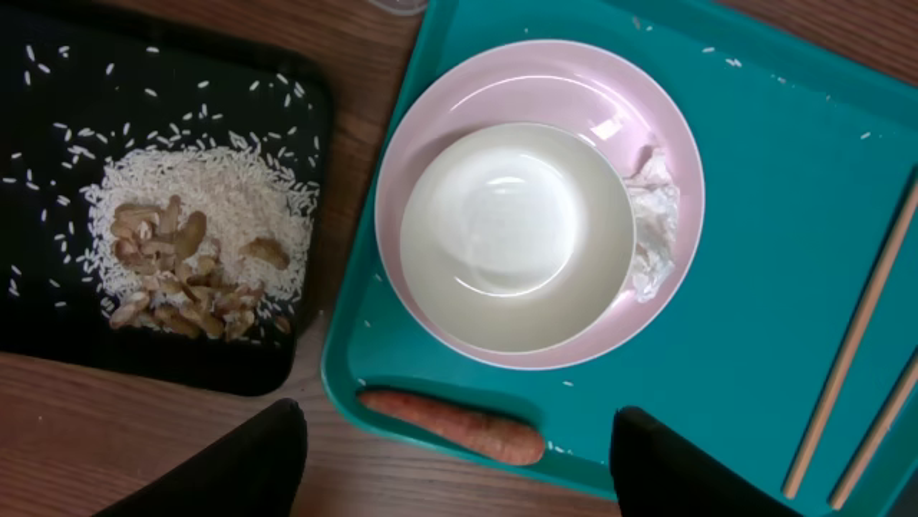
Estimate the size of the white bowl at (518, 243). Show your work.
Actual size ≈ 12.5 cm
Edge pixels: (400, 238), (634, 238)
Size in the image = 634 − 400 = 234 px
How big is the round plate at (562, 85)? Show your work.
Actual size ≈ 18.6 cm
Edge pixels: (540, 40), (540, 368)
Size in the image = 368 − 40 = 328 px
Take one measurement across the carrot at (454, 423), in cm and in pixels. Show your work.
Actual size ≈ 12.4 cm
Edge pixels: (360, 392), (542, 453)
Size in the image = √((542 − 360)² + (453 − 392)²) = 192 px
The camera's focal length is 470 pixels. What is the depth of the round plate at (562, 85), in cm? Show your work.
Distance from the camera = focal length × actual size / size in the image = 470 × 18.6 / 328 = 26.7 cm
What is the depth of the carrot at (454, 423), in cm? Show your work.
Distance from the camera = focal length × actual size / size in the image = 470 × 12.4 / 192 = 30.4 cm
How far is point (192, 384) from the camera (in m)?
0.27
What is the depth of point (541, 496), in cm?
33.6
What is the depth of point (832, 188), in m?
0.29
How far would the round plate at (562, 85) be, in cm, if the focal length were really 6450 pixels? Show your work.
Distance from the camera = focal length × actual size / size in the image = 6450 × 18.6 / 328 = 365.8 cm
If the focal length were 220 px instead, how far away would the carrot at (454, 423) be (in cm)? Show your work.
Distance from the camera = focal length × actual size / size in the image = 220 × 12.4 / 192 = 14.2 cm
